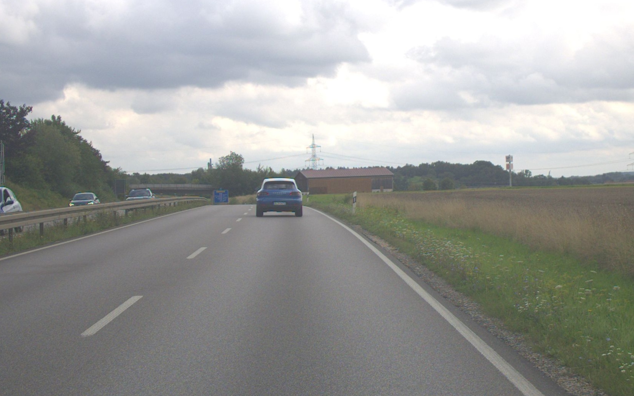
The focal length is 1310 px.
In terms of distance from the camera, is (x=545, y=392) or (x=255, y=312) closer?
(x=545, y=392)

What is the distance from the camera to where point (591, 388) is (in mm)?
9628

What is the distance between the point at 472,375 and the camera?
9.98 m

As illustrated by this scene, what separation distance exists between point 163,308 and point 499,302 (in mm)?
3930

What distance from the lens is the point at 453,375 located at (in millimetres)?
10040

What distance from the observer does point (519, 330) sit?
1286 cm

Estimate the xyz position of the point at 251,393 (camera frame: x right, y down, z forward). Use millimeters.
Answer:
(-462, 1369, 9274)

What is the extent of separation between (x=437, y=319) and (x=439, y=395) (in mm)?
4860

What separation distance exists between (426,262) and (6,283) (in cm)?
782

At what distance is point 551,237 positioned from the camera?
28.8 m

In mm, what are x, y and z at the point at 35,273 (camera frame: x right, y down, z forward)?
(-4473, 1197, 20912)

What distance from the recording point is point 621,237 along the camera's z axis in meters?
22.2

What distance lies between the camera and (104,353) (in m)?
11.2

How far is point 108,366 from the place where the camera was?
10386 millimetres

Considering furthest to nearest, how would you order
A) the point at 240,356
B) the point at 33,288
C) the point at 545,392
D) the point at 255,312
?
the point at 33,288, the point at 255,312, the point at 240,356, the point at 545,392

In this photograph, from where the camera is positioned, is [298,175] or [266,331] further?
[298,175]

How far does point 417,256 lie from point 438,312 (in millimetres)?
10581

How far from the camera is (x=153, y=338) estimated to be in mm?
12302

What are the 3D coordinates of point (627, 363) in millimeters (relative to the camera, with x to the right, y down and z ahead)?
(2366, 1255, 9986)

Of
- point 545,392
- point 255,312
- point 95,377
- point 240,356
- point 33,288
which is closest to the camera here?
point 545,392

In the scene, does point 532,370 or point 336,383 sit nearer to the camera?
point 336,383

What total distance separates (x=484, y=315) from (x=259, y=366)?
4576 millimetres

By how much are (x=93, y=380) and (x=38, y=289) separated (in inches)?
328
